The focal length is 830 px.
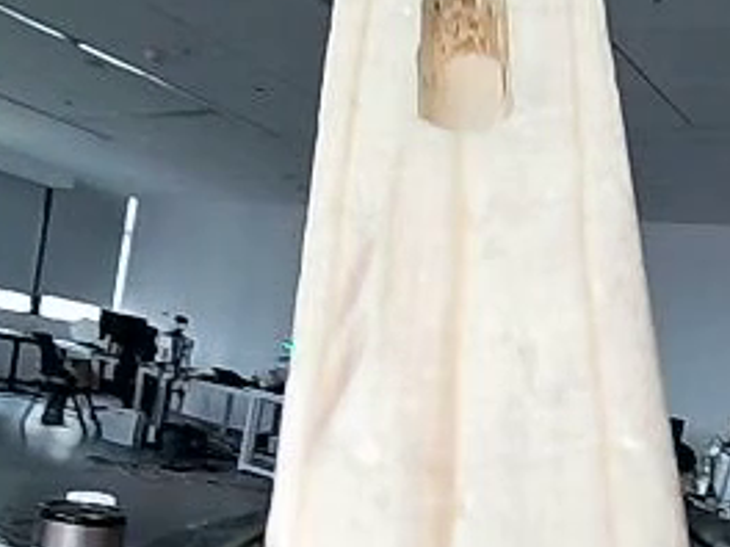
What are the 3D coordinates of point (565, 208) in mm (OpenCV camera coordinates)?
(23, -7, 99)

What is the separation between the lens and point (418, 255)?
97mm

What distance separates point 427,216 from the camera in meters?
0.100

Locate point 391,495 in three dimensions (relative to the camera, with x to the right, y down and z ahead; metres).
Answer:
(0.002, 0.021, 0.078)

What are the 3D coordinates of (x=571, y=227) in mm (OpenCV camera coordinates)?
(24, -5, 97)

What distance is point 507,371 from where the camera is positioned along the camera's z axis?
0.087 metres

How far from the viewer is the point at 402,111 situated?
0.111 metres

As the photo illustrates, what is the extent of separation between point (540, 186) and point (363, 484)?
4.3 centimetres

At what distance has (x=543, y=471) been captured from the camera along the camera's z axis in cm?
7.9

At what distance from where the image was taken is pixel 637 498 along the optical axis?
7.5 cm

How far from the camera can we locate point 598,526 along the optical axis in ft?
0.243

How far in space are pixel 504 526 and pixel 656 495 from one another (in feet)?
0.050

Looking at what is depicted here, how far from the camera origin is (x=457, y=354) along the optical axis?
0.089 metres

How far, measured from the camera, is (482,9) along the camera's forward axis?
12.0 cm

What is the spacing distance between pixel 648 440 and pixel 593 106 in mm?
46
